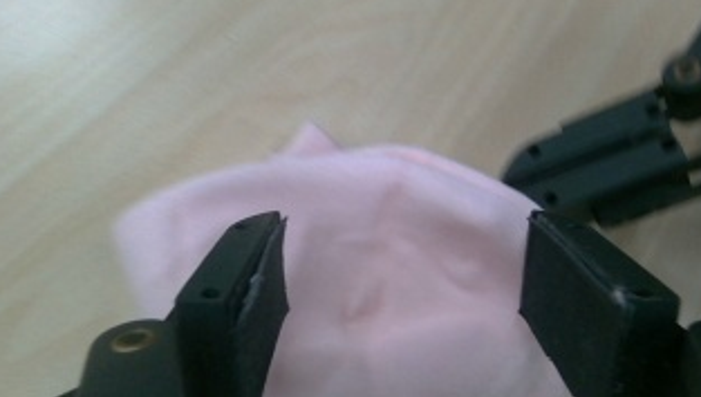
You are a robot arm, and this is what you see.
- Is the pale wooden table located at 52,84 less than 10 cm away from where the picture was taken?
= no
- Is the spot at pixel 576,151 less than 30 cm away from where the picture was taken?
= yes
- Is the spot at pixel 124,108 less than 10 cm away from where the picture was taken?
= no
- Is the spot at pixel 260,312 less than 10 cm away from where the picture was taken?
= yes
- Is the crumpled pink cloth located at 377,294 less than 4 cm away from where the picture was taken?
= no
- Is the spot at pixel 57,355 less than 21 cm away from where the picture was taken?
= yes
